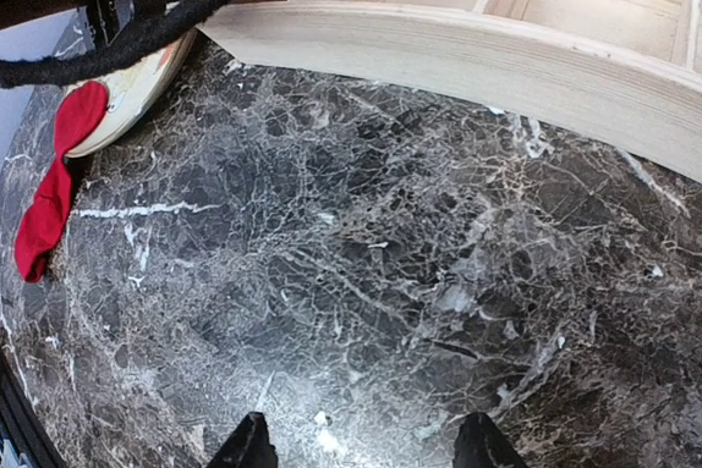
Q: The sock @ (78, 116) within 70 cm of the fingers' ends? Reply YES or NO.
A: YES
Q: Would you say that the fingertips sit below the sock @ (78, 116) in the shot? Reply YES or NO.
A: YES
